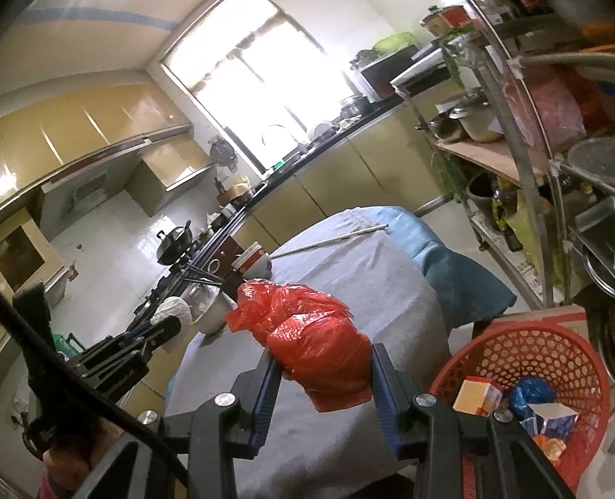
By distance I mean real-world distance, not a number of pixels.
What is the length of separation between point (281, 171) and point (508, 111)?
1.58 metres

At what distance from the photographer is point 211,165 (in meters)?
2.28

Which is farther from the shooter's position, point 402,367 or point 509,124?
point 509,124

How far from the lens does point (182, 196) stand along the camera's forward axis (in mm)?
2231

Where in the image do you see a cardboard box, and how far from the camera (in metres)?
(535, 313), 0.370 metres

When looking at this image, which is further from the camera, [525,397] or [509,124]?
[509,124]

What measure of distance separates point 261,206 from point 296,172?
35.8cm

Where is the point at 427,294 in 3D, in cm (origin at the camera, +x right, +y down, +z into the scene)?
(16.7, 6.1, 34.4)

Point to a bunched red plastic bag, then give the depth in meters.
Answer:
(313, 333), 0.100 meters

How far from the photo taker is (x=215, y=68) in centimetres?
192.2

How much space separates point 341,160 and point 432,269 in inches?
54.38

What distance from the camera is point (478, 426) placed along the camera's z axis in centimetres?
5.7

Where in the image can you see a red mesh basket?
[535,350]

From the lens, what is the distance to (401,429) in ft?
0.20

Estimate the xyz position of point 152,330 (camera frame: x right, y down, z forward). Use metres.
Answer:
(-0.142, 0.069, 0.206)

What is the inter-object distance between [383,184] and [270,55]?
1.51 metres

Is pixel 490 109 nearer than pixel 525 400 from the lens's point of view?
No

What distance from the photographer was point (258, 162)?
93.95 inches

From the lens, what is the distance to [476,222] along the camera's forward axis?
39.56 inches

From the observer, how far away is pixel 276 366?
98 millimetres
